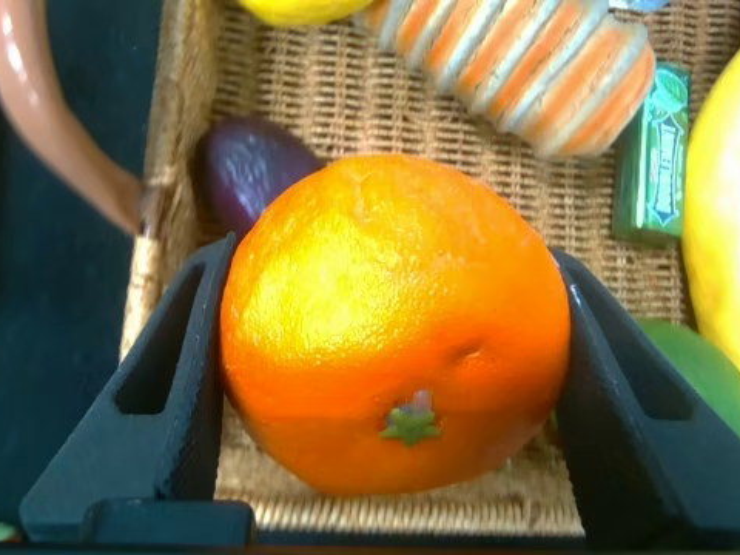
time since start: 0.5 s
distance from pixel (298, 441) to pixel (216, 358) in inches? Reply in plain English.
Answer: About 0.9 inches.
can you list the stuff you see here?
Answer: there's an orange fruit, a dark purple oval item, an orange and grey striped object, a small green packet, some yellow and green items, a woven basket and a dark gripper.
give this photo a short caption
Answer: orange fruit gripped above a woven basket
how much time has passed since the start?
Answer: 0.5 s
Distance between pixel (137, 514) and the orange at (393, 322) please
Use inches. Reply in plain English.
Answer: Around 1.8 inches.
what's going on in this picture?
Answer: a gripper with dark jaws is holding an orange citrus fruit over a woven basket with other items in it.
